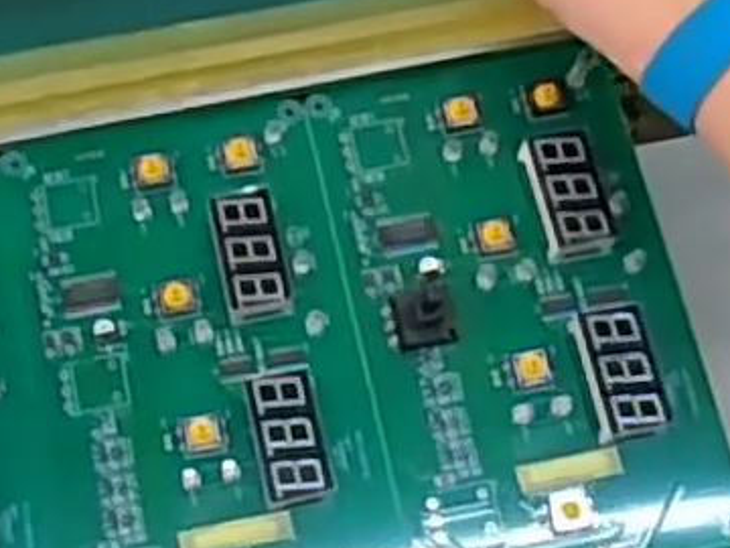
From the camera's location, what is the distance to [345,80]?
42.4 centimetres

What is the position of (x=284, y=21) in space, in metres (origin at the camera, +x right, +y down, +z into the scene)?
(-0.027, -0.083, 0.422)

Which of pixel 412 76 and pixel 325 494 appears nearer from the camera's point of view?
pixel 325 494

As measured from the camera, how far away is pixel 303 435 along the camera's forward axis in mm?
370

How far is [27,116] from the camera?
0.405 m

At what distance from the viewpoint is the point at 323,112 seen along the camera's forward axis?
419mm

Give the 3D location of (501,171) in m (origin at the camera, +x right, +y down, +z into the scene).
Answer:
(0.043, -0.033, 0.414)

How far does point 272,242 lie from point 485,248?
6.7cm

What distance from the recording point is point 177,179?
0.405 metres

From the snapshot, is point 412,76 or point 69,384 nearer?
point 69,384

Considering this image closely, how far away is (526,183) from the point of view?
410mm

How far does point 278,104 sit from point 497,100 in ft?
0.235

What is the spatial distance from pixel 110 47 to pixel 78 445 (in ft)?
0.426

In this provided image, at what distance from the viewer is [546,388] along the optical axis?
1.286ft

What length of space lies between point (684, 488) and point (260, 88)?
181 millimetres

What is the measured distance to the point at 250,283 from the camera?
384 millimetres

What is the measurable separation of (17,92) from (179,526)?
14.9 centimetres

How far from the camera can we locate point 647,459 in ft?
1.269

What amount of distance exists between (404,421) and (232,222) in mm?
81

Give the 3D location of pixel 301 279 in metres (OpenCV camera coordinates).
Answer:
(-0.020, 0.002, 0.397)
